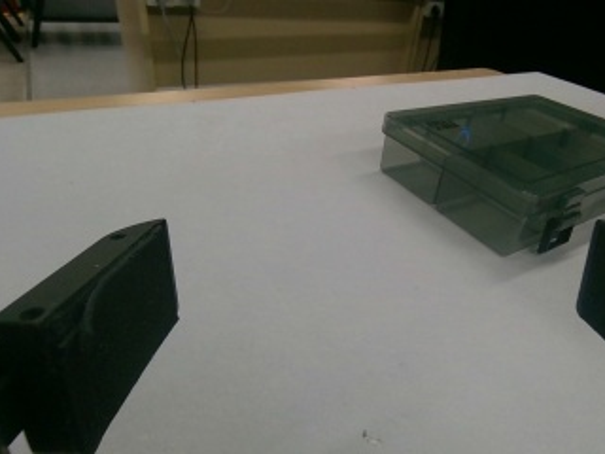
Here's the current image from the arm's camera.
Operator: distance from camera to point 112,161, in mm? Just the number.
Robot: 307
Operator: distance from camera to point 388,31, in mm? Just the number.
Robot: 1768
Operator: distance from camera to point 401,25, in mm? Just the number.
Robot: 1780
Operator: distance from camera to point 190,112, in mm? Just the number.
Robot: 398
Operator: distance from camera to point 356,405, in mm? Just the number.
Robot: 160
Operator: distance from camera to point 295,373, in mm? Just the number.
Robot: 170
